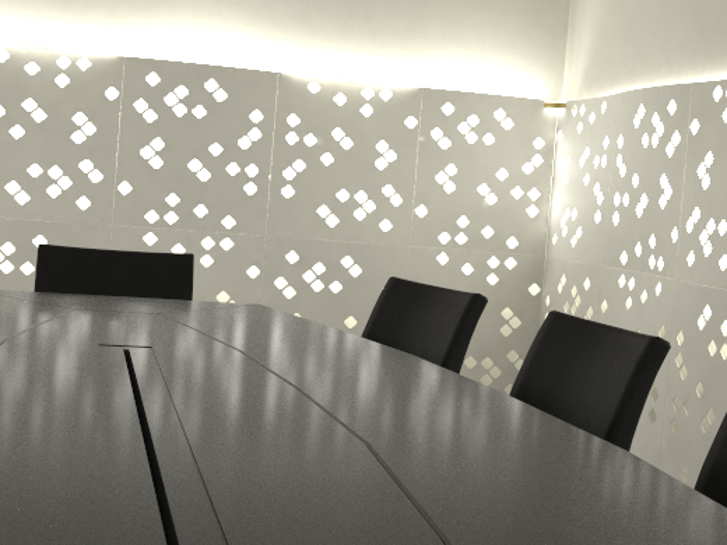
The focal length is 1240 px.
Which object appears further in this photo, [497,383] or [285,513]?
[497,383]

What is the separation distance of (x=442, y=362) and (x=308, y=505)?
1570 mm

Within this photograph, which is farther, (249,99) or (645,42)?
(249,99)

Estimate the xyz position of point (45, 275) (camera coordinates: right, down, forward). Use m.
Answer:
(-0.84, 0.01, 3.31)

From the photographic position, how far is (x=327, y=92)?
4.98 metres

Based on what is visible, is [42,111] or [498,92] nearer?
[42,111]

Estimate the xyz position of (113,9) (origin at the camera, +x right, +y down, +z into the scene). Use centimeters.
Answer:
(-98, -104, 489)

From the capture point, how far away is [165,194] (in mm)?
4864

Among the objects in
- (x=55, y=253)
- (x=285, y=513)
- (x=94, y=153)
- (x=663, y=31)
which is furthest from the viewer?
(x=94, y=153)

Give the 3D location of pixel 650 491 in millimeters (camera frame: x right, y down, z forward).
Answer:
(320, 243, 1377)

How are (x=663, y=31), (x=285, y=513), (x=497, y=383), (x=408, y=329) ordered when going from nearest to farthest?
(x=285, y=513), (x=408, y=329), (x=663, y=31), (x=497, y=383)

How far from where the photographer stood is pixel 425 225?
5.10 metres

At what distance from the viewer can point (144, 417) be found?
163 centimetres

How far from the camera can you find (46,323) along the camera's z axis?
8.06 ft

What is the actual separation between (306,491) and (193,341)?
44.2 inches

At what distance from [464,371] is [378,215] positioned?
747 mm

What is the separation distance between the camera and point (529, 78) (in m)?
5.29

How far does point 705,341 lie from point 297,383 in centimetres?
221

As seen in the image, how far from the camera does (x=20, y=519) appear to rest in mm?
1094

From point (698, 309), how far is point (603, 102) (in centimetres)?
119

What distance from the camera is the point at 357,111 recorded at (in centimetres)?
500

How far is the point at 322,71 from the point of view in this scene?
509 cm

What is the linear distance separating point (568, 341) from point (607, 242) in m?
2.30
